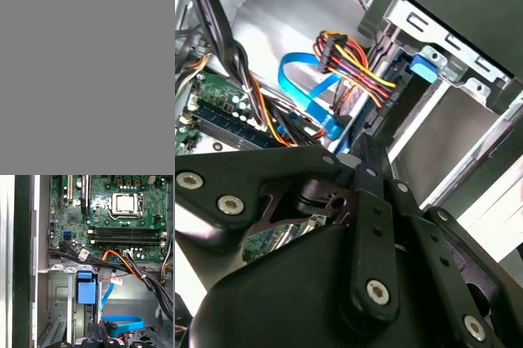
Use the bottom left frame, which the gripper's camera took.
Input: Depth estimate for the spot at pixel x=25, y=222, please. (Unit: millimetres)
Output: 183 millimetres
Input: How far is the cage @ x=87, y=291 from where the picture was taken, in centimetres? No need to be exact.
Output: 20 centimetres
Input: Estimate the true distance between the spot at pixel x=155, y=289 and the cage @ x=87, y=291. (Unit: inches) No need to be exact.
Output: 5 inches
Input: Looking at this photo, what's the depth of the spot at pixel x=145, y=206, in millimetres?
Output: 342 millimetres
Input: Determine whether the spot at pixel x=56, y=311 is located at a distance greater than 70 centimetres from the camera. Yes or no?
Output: no
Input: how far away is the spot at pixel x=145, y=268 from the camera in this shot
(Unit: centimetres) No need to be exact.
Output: 34 centimetres
